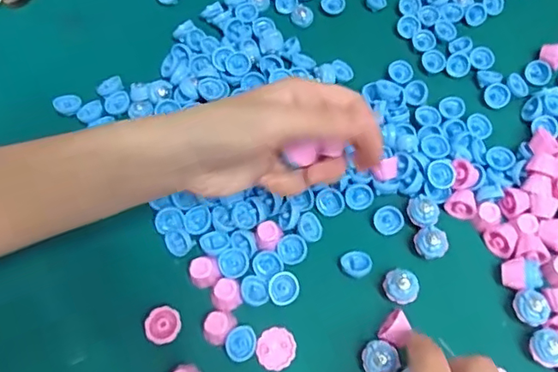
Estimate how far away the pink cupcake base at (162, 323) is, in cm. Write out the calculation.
Opposite edges: (162, 306), (162, 346)
Actual size ≈ 2.5 cm
Apparent size = 346 - 306 = 40 px
Focal length ≈ 530 px
Distance = focal length × actual size / apparent size = 530 × 2.5 / 40 = 33.1 cm
